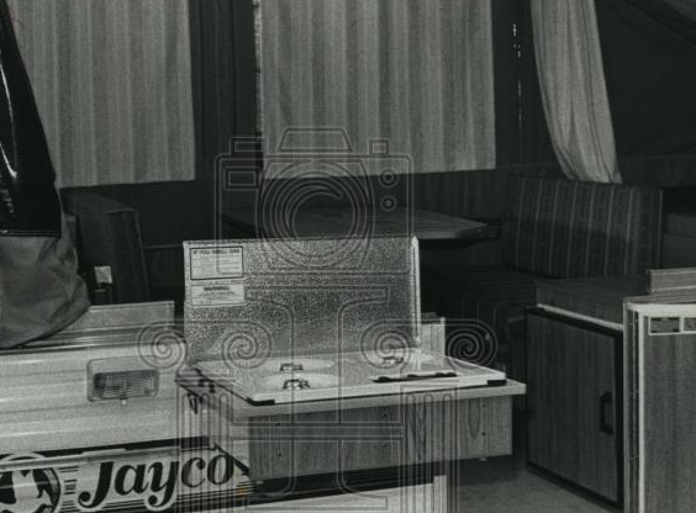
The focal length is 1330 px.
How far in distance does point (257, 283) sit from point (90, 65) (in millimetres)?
2460

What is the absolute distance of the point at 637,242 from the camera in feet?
17.5

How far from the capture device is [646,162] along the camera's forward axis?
710cm

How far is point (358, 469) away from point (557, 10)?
311 centimetres

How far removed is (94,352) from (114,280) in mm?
592

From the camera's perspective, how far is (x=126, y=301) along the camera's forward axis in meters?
4.00

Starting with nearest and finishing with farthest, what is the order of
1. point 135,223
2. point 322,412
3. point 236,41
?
point 322,412, point 135,223, point 236,41

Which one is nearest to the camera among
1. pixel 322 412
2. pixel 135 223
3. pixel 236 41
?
pixel 322 412

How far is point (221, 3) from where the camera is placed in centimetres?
603

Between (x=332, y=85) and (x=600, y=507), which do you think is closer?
(x=600, y=507)

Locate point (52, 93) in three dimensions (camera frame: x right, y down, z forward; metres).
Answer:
(-1.28, -0.71, 5.72)

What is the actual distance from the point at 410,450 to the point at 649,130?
4.00 m

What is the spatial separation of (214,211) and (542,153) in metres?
1.70

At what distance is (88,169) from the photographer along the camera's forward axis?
19.1 ft

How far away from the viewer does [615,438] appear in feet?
13.4

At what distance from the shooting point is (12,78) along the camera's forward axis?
10.9ft

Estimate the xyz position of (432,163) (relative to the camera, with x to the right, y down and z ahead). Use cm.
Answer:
(41, -45, 642)

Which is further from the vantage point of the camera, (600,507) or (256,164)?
(256,164)

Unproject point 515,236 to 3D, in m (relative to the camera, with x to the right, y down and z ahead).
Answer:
(0.78, -0.10, 6.23)

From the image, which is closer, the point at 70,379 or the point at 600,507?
the point at 70,379

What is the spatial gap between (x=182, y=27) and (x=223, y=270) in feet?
8.38

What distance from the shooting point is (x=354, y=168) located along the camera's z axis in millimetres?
6404

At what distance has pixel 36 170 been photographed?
3358 mm
